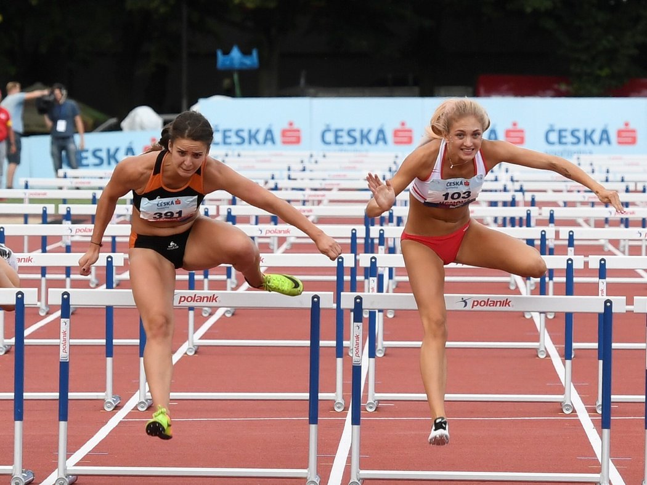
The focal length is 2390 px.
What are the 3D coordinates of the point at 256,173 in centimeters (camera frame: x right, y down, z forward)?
(-85, -88, 3045)

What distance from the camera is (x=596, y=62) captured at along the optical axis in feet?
228

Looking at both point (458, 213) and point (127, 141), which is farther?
point (127, 141)

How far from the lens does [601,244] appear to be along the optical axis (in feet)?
97.9

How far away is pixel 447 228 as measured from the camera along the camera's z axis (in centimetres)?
1202

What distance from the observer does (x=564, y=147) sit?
1820 inches

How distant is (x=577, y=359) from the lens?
1798 cm

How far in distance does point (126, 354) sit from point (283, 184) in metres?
8.90

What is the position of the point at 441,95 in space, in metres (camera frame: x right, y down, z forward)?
(3.53, -4.42, 71.37)

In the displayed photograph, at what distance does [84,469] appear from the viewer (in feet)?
38.0

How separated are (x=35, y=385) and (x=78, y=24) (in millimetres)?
58175

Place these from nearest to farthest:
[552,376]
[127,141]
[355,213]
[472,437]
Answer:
[472,437]
[552,376]
[355,213]
[127,141]

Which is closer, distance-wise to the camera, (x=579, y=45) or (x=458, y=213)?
(x=458, y=213)

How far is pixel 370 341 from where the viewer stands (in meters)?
14.3

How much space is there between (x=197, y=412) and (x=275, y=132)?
3271cm

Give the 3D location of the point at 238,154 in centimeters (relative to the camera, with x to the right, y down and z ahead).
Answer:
(-140, -144, 3912)

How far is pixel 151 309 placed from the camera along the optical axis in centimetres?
1109

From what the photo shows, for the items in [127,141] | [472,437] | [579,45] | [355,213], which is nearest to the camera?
[472,437]

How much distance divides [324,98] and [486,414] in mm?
32554

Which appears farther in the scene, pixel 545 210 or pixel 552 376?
pixel 545 210

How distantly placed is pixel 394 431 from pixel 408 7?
61.5 m

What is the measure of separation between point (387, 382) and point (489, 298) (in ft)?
17.2

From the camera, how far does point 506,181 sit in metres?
30.1
